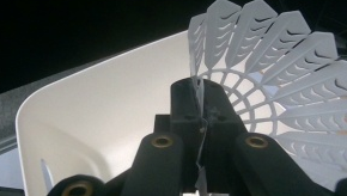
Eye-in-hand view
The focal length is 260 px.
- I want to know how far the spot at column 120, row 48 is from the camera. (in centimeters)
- 137.6 cm
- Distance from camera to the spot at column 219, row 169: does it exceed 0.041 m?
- Yep
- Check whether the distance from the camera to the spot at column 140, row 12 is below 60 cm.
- Nope
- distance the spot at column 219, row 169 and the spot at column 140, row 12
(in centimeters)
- 130.6 cm
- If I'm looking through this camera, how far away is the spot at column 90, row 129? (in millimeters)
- 327 mm
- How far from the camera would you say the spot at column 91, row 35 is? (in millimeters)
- 1243 mm
